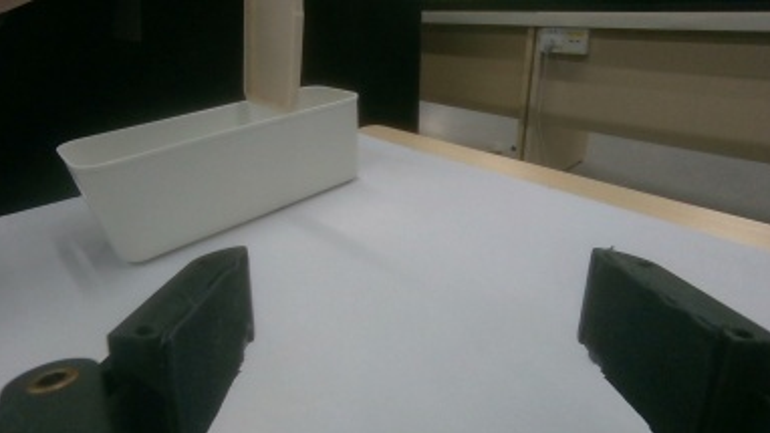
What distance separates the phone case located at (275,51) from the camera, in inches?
16.4 in

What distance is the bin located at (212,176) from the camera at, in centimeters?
38.8 cm

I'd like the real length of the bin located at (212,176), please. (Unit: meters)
0.257 m

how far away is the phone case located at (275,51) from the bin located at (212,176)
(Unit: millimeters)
136 mm

